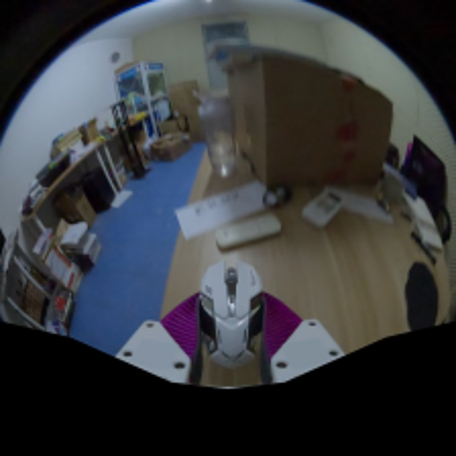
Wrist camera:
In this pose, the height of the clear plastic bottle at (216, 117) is 8.3 inches.
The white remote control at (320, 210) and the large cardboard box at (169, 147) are 94.7 inches apart.
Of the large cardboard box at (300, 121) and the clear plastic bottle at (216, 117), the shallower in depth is the large cardboard box.
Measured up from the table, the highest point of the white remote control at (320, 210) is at 0.7 inches.
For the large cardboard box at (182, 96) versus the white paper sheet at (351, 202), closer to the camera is the white paper sheet.
